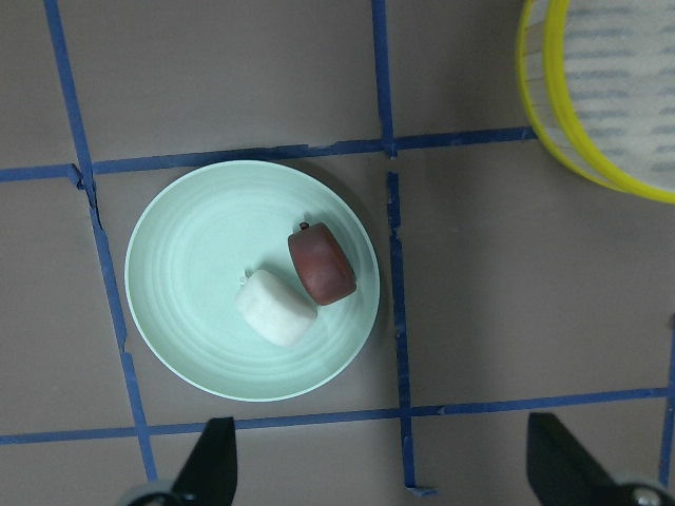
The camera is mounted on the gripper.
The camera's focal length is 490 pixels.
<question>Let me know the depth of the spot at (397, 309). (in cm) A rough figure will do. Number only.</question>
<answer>42</answer>
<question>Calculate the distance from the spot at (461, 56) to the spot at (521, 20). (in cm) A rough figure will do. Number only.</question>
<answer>5</answer>
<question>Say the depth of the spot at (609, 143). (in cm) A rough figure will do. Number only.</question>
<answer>35</answer>
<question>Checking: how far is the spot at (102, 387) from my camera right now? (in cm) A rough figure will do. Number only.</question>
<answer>44</answer>
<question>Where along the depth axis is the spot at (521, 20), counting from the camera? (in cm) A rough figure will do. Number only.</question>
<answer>35</answer>
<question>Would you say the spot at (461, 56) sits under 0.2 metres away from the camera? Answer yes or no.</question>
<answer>no</answer>
